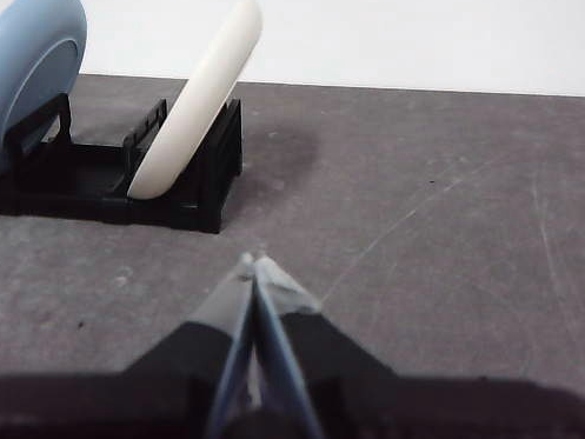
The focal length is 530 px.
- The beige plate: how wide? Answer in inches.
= 1.2
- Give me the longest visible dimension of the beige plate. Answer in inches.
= 6.8
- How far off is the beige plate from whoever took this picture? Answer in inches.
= 14.7
